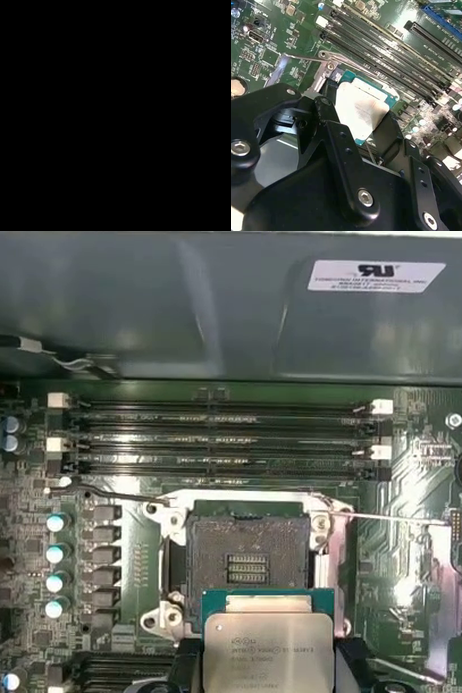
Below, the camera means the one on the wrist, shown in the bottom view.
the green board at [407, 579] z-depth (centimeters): 21.6
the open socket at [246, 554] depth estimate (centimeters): 21.6
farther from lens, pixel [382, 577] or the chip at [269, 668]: pixel [382, 577]
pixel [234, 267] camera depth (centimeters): 10.6
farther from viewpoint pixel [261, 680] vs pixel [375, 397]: pixel [375, 397]
